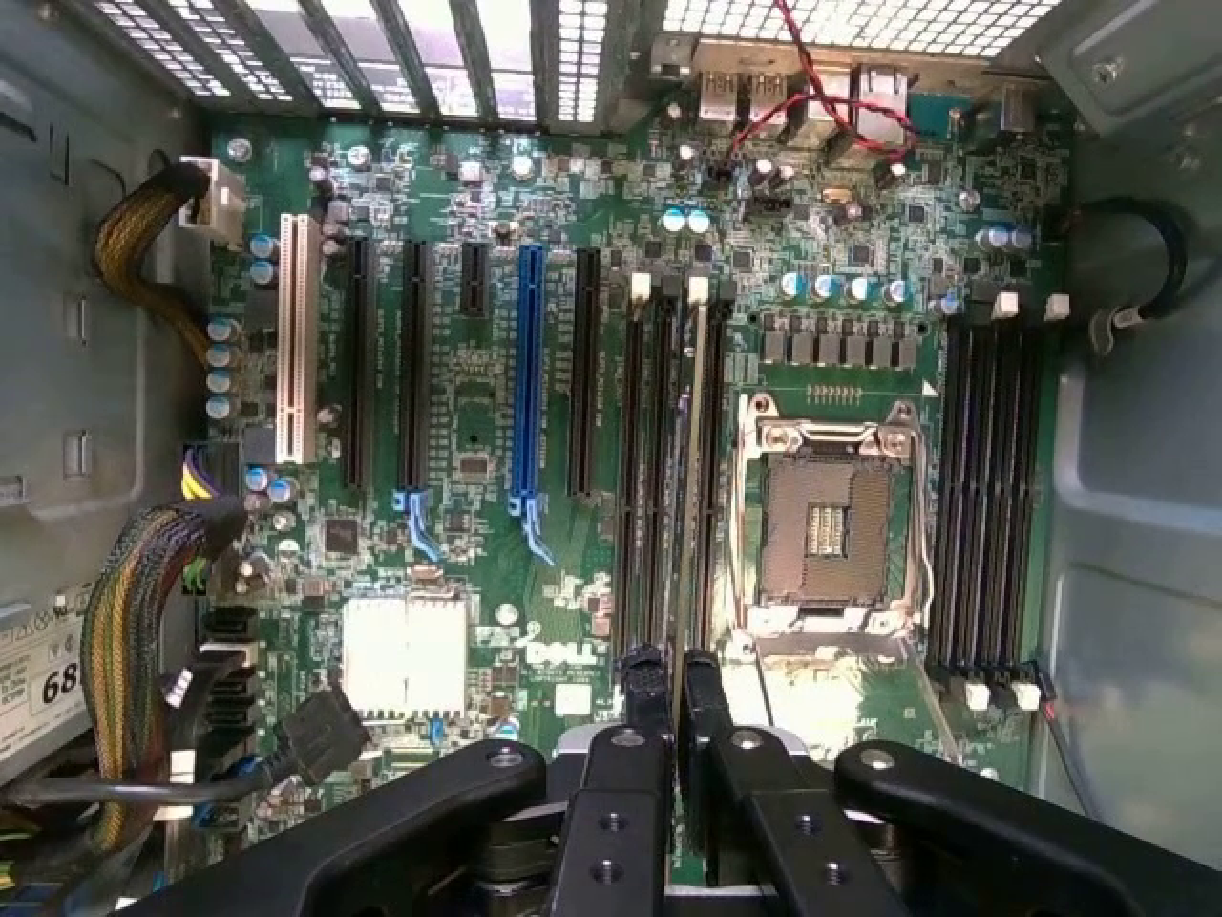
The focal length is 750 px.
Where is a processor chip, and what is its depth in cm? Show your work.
Pixel: (829, 507)
Endpoints: (821, 604), (830, 461)
Apparent span = sqrt((830 - 821)**2 + (604 - 461)**2) = 143 px
Real span ~ 5.5 cm
Distance = focal length * real span / apparent span = 750 * 5.5 / 143 = 28.8 cm
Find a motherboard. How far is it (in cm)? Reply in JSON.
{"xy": [562, 402], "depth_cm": 27.9}
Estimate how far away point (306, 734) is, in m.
0.226
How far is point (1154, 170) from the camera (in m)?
0.247
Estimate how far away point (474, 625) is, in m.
0.282
